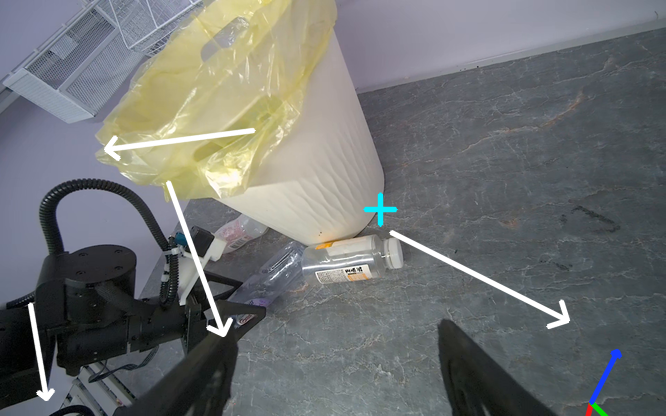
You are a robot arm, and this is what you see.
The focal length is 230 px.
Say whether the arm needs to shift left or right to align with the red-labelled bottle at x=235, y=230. left
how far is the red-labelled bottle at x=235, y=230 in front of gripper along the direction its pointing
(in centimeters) 32.9
